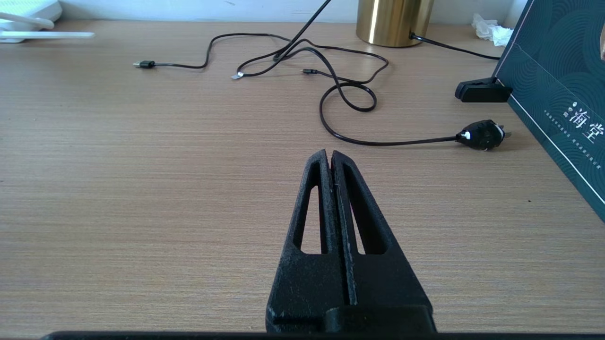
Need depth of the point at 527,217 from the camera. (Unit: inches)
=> Roughly 10.3 inches.
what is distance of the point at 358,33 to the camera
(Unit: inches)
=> It's roughly 20.5 inches from the lens.
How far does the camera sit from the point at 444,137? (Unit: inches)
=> Maybe 13.3 inches.
